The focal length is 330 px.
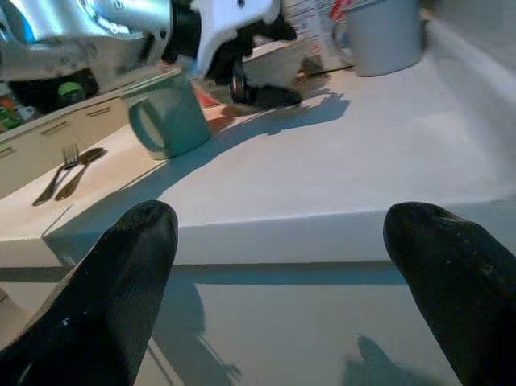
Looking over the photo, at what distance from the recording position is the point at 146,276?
7.5cm

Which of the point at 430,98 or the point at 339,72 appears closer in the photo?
the point at 430,98

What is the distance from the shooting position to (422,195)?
16.4cm

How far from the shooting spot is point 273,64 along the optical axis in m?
0.415

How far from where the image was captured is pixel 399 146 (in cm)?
21.7

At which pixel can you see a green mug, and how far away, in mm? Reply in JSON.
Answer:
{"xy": [165, 121], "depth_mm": 348}

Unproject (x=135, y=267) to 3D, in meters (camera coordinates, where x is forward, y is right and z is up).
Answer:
(0.069, -0.026, -0.017)

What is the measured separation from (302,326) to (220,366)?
125mm

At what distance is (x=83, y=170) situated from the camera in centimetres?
47.7

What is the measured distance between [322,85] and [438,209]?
355 millimetres

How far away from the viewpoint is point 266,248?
208 mm

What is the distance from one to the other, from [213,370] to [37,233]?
0.718ft

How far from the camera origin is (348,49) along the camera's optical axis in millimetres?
431

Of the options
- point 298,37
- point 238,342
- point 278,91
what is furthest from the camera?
point 298,37

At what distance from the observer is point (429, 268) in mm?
78

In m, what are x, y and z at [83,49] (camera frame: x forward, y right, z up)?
(0.239, -0.127, 0.102)

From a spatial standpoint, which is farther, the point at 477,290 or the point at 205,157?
the point at 205,157

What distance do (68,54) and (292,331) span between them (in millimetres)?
263

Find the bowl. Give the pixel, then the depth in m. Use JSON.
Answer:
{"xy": [273, 60], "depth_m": 0.412}
